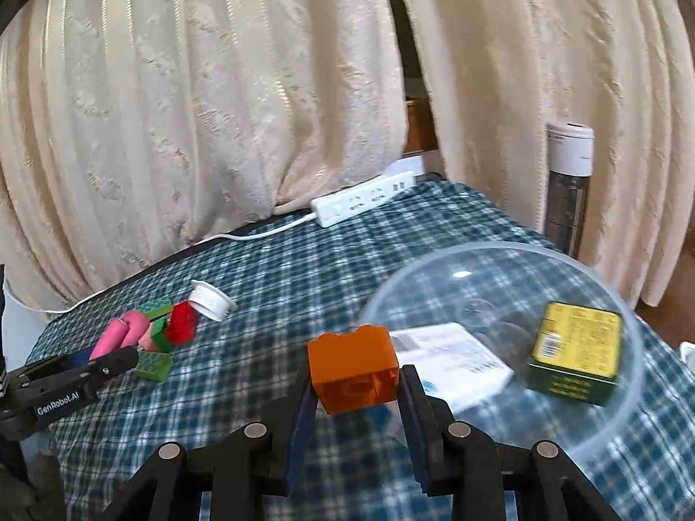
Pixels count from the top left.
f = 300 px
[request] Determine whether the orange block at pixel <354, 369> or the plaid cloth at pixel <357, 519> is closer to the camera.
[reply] The orange block sits closer.
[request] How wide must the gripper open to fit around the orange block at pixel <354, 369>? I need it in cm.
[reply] Looks like 3.1 cm.
